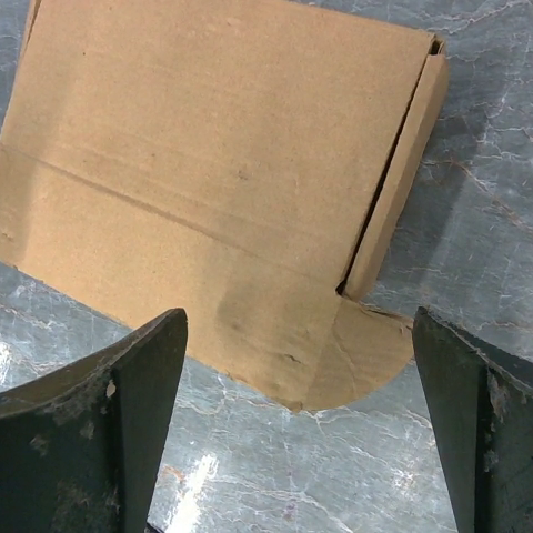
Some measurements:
Does the cardboard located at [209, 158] appear on the left or right relative to the tool tip?

left

In this picture, how far from the camera is the cardboard? Measure in metres. A rough figure will do.

0.17 metres

